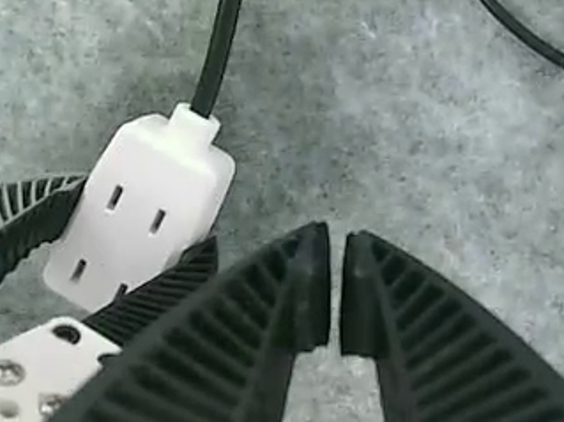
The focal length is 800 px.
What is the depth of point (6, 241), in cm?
17.6
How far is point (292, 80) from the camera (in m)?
0.219
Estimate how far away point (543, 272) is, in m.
0.225
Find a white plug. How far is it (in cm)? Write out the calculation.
Location: (158, 184)
Endpoints: (87, 181), (200, 239)
Span in the image = sqrt((200 - 87)^2 + (239 - 181)^2) = 127 px
True span: about 3.2 cm
Depth = focal length * true span / span in the image = 800 * 3.2 / 127 = 20.2 cm
